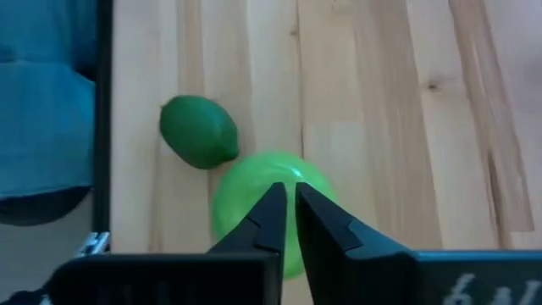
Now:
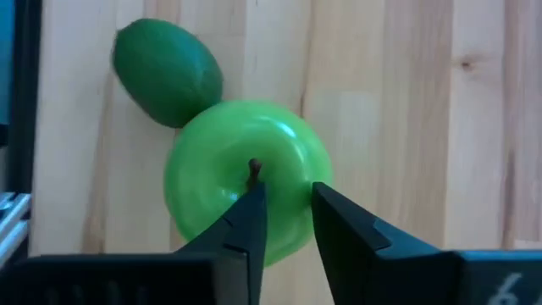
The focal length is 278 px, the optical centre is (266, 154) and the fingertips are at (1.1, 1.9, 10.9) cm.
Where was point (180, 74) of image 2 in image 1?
[206, 131]
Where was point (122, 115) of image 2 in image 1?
[168, 165]
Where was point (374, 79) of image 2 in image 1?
[357, 110]
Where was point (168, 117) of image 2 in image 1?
[200, 162]
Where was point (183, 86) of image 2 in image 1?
[208, 139]
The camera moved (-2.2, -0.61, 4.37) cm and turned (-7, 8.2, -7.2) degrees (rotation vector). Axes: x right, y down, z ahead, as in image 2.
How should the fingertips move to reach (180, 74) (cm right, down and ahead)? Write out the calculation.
Match in image 1: (206, 131)
Lens distortion: small
Without the rotation = (206, 131) rotated by (7, -8.2, 7.2) degrees = (167, 84)
Shift in x = 167 - 180 = -13 px
Pixels from centre = 167 - 266 = -99 px
Depth = (focal length · move right - pixels from centre · move ahead) / shift = (278 · (-2.2) - (-99) · 4.37) / (-13) = (-611.6 - (-432.63)) / (-13) = -178.97 / (-13) = 13.8 cm
Right of the camera = (x - centre x) · depth / focal length = (180 - 266) · 13.8 / 278 = -4.3 cm
Down from the camera = (y - centre y) · depth / focal length = (74 - 154) · 13.8 / 278 = -4.0 cm
Offset = (right, down, depth) - fingertips = (-4.3, -4.0, 13.8) - (1.1, 1.9, 10.9) = (-5.4, -5.9, 2.9) cm
If I closed now, would that point be between the fingertips? no
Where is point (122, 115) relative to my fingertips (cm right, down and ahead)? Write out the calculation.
Match in image 1: (168, 165)
Lens distortion: small
Without the rotation = (168, 165) rotated by (7, -8.2, 7.2) degrees = (121, 115)
Shift in x = 121 - 122 = -1 px, too small to triangulate
Depth by eye ≈ 17.4 cm
Right of the camera = (x - centre x) · depth / focal length = (122 - 266) · 17.4 / 278 = -9.0 cm
Down from the camera = (y - centre y) · depth / focal length = (115 - 154) · 17.4 / 278 = -2.4 cm
Offset = (right, down, depth) - fingertips = (-9.0, -2.4, 17.4) - (1.1, 1.9, 10.9) = (-10.1, -4.3, 6.5) cm
If I closed now, would that point be between the fingertips? no
